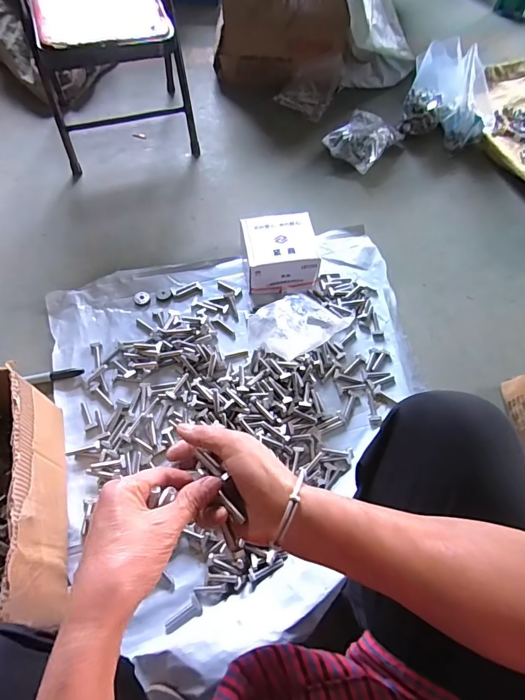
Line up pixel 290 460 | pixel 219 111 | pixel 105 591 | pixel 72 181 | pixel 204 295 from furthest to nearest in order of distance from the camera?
pixel 219 111 → pixel 72 181 → pixel 204 295 → pixel 290 460 → pixel 105 591

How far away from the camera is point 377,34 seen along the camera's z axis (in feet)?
3.405

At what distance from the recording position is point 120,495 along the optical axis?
284 millimetres

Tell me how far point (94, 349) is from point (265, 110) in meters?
0.878

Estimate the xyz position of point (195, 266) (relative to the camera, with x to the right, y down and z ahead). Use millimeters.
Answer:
(-146, -183, 898)

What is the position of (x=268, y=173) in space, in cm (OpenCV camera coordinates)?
(1.4, -45.0, 104.7)

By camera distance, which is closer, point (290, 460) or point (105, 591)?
point (105, 591)

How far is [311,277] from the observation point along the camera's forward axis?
2.797ft

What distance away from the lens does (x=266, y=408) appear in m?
0.711

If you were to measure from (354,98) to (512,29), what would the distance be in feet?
2.074

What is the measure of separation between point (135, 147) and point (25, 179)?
0.289 meters

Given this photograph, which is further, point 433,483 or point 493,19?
point 493,19

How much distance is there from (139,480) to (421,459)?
0.738 ft

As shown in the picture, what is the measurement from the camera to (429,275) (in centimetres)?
90.4

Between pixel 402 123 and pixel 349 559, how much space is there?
1.168 meters

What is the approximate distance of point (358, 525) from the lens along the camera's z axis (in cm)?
28.1

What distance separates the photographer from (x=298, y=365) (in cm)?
75.1

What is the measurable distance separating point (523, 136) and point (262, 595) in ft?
4.224

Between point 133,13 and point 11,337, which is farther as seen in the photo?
point 133,13

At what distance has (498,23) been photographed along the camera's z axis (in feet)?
4.572

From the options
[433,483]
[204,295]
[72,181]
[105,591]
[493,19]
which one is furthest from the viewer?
[493,19]

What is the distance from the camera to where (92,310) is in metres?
0.832

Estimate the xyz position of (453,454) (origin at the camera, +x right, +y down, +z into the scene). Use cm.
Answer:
(15.9, 8.7, 34.1)
